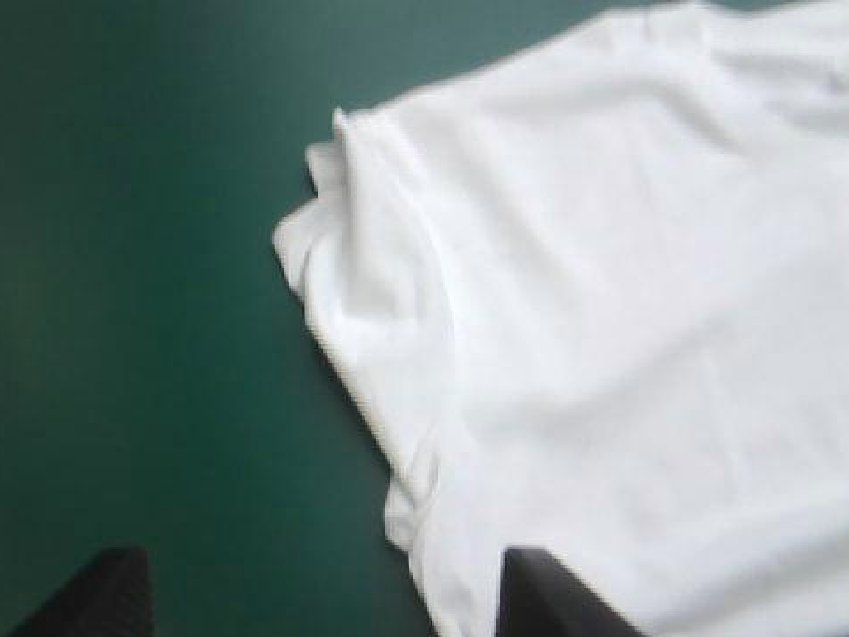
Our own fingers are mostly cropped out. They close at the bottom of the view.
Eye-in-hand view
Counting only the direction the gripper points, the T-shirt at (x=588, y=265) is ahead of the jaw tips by 0.316 meters.
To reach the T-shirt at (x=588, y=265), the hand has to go right.
